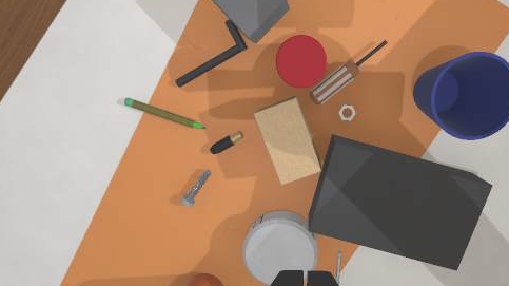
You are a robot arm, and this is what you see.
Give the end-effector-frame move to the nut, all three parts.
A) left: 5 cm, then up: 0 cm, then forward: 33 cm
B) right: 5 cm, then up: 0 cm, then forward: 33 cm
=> B
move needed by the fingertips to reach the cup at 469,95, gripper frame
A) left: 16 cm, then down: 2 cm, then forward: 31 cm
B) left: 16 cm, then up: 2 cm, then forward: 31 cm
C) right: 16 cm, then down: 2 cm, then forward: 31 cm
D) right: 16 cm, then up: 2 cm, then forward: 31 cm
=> D
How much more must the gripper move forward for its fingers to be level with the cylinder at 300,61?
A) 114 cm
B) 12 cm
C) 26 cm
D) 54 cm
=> C
